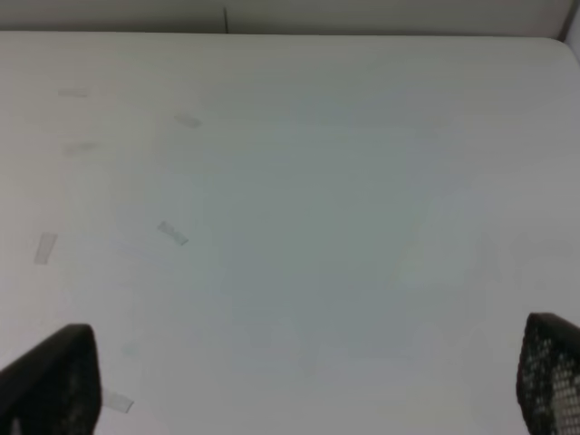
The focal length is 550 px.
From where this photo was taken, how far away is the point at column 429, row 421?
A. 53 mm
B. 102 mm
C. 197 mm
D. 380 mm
D. 380 mm
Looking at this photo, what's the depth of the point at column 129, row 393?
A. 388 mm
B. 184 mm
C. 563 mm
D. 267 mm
A. 388 mm
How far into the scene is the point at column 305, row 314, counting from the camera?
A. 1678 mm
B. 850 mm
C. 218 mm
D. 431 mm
D. 431 mm
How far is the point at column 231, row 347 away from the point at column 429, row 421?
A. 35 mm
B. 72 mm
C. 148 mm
C. 148 mm
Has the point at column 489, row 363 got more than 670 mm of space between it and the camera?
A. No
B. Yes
A. No
